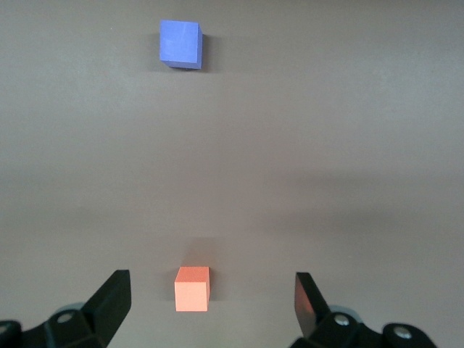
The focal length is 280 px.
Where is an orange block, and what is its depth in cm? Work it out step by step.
Location: (192, 288)
Edges: (192, 266), (192, 311)
Apparent size = 311 - 266 = 45 px
Actual size ≈ 8.5 cm
Depth = focal length · actual size / apparent size = 280 · 8.5 / 45 = 52.9 cm
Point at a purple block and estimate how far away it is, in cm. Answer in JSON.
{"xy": [179, 44], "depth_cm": 44.1}
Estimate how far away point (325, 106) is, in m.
0.519
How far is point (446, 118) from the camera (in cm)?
52.6
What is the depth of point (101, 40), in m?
0.493
